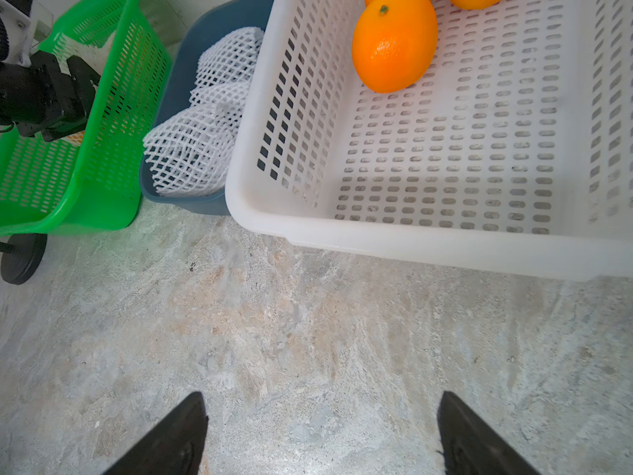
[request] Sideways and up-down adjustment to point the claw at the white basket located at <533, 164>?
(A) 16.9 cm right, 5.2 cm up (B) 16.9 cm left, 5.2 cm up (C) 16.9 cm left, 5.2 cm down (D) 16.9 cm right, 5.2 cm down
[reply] A
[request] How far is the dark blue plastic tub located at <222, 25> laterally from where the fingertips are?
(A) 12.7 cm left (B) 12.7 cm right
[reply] A
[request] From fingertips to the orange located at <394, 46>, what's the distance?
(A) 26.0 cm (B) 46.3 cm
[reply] A
